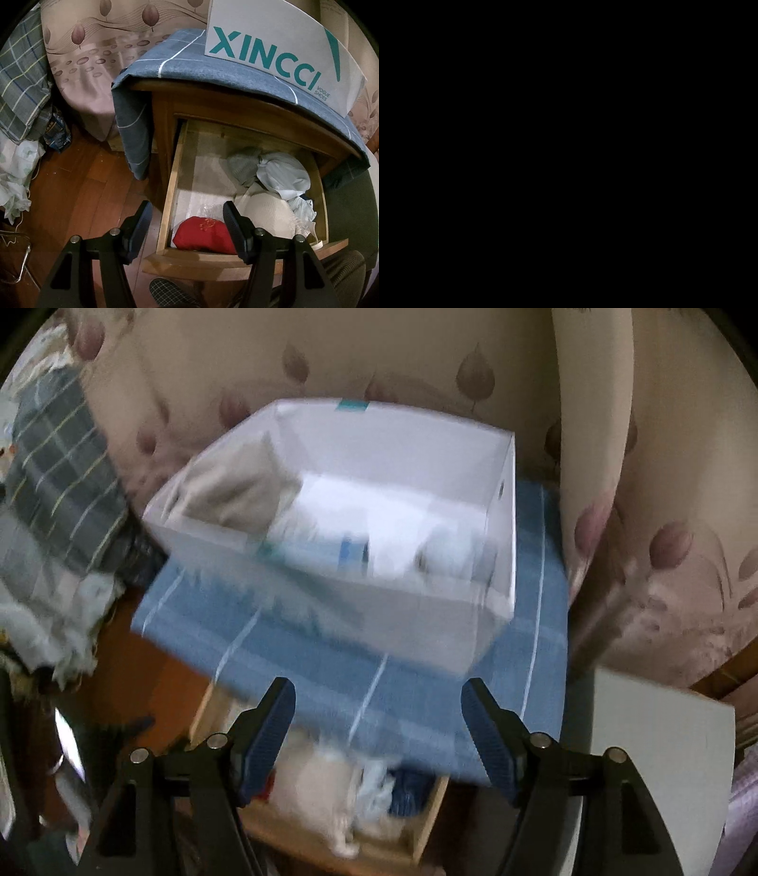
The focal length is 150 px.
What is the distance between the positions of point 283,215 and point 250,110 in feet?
0.652

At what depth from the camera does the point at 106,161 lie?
0.621 m

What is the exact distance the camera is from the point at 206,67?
0.107 m

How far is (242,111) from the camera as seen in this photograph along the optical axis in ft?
0.584

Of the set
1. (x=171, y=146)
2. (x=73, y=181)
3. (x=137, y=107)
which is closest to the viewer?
(x=137, y=107)

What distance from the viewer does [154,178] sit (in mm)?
604

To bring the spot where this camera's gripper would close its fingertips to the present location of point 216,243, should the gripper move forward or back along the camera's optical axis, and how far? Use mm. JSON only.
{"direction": "forward", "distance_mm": 66}

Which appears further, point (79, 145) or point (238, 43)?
point (79, 145)

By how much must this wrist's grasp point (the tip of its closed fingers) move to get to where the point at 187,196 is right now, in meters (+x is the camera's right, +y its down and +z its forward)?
(0.000, 0.034, 0.163)

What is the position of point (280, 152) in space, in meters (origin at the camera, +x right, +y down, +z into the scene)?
(0.250, -0.028, 0.333)

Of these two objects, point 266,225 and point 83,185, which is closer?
point 266,225

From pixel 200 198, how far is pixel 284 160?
235 mm

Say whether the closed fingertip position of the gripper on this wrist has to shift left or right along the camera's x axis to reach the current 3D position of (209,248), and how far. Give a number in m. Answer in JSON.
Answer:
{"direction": "right", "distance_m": 0.035}

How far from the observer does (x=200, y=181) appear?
312 mm

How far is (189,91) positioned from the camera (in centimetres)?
13.5

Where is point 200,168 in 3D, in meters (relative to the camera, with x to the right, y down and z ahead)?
(0.029, 0.012, 0.327)

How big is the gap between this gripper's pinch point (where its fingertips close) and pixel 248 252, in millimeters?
76

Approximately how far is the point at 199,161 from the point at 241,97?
217mm

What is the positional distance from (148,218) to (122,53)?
0.518m

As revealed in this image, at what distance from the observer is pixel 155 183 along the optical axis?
59.3 cm

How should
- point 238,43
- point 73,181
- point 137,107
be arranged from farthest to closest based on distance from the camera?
point 73,181, point 137,107, point 238,43

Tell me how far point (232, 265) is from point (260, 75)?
0.701 ft

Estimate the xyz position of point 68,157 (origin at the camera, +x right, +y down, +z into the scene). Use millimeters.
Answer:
(-654, -27, 605)

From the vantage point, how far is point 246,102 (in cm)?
13.4

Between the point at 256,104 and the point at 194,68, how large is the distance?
7.5 cm

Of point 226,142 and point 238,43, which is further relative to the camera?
point 226,142

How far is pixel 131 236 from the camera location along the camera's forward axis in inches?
2.76
